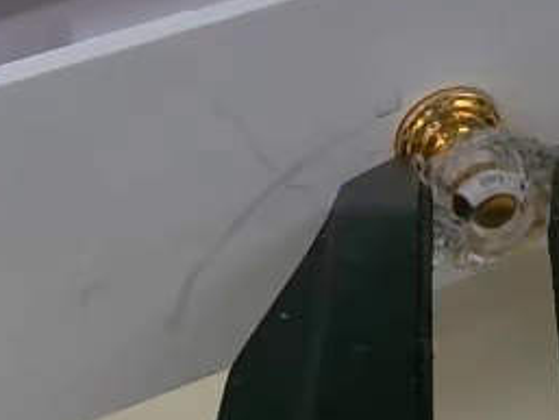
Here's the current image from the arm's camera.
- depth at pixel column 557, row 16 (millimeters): 94
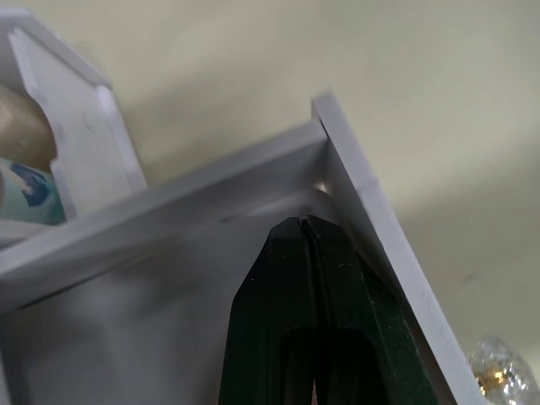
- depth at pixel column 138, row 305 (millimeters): 102
